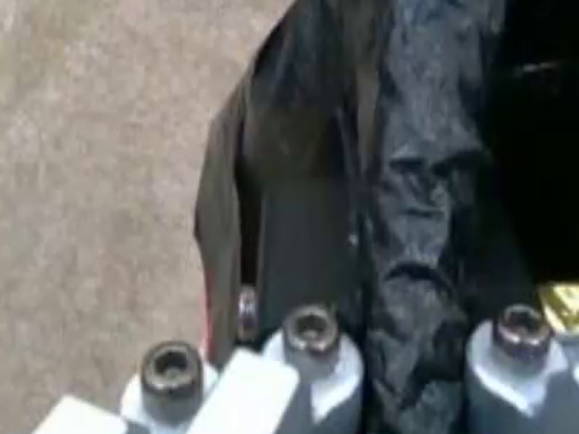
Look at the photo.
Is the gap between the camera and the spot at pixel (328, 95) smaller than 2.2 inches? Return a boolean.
false
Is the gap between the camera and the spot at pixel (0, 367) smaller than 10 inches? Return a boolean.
false
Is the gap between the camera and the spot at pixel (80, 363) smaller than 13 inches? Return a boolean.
false
